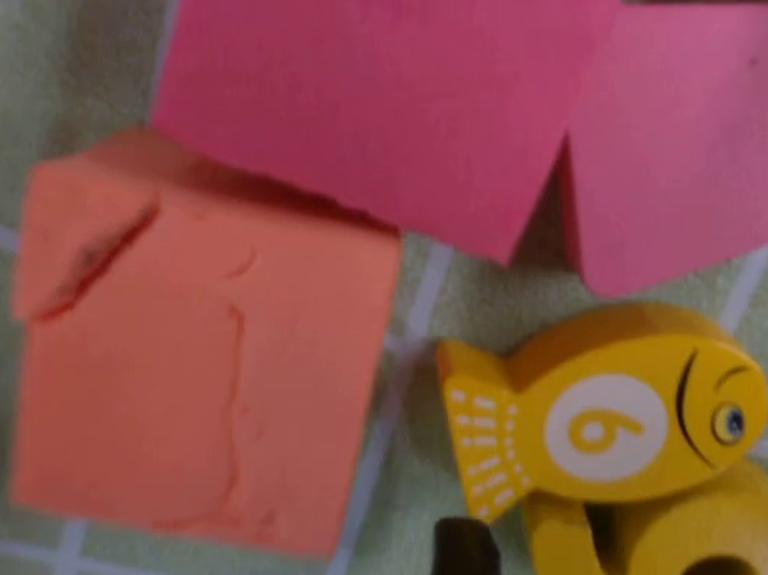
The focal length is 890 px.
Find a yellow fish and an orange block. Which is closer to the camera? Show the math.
Yellow fish: at (611, 428), depth ≈ 10.9 cm
Orange block: at (196, 384), depth ≈ 8.3 cm
Comparison: 8.3 < 10.9
Closer: orange block
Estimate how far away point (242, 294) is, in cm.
7.9
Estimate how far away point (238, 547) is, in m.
0.131
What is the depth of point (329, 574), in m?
0.133
